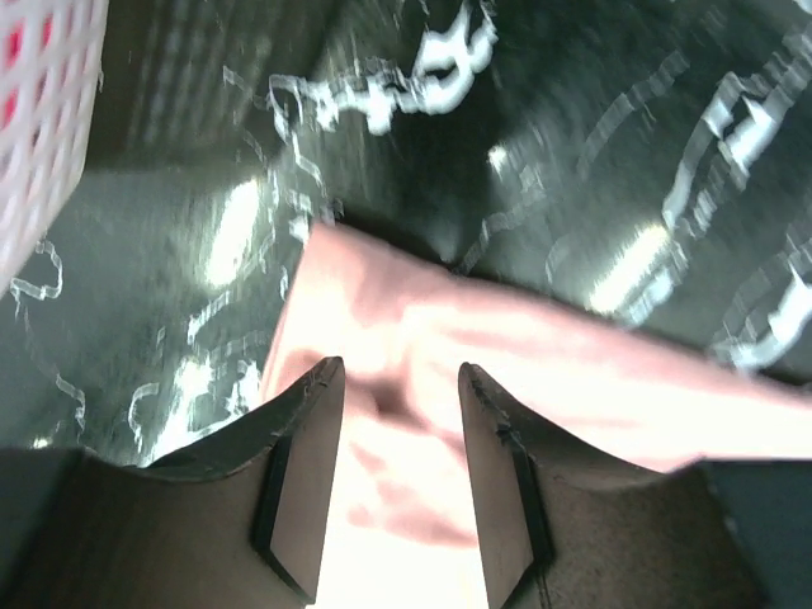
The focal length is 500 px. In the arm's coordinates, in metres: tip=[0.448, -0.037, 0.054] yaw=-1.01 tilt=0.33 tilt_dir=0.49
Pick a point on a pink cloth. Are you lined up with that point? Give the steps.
Pink cloth: at (401, 320)
Where the gripper would land: (401, 332)
Offset right in the image ≈ 0.000 m
Offset up in the image ≈ 0.005 m
Image right, in the arm's axes = (cos(yaw), sin(yaw)) = (cos(-1.01), sin(-1.01)) = (0.532, -0.847)
Image up, in the arm's axes = (-sin(yaw), cos(yaw)) = (0.847, 0.532)
Move = offset right * image right + offset up * image up = 0.000 * (0.532, -0.847) + 0.005 * (0.847, 0.532) = (0.004, 0.003) m
Goal = tip + move = (0.448, -0.037) + (0.004, 0.003) = (0.452, -0.034) m
Distance to move = sqrt(0.004^2 + 0.003^2) = 0.005 m
Lined up (within 0.02 m)? 0.005 < 0.02, so yes
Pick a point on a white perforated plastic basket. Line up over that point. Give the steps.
White perforated plastic basket: at (52, 38)
Where the gripper would land: (401, 332)
Offset right in the image ≈ -0.067 m
Offset up in the image ≈ 0.089 m
Image right, in the arm's axes = (cos(yaw), sin(yaw)) = (cos(-1.01), sin(-1.01)) = (0.532, -0.847)
Image up, in the arm's axes = (-sin(yaw), cos(yaw)) = (0.847, 0.532)
Move = offset right * image right + offset up * image up = -0.067 * (0.532, -0.847) + 0.089 * (0.847, 0.532) = (0.040, 0.104) m
Goal = tip + move = (0.448, -0.037) + (0.040, 0.104) = (0.488, 0.067) m
Distance to move = sqrt(0.040^2 + 0.104^2) = 0.111 m
Already lined up (within 0.02 m)? 0.111 >= 0.02, so no
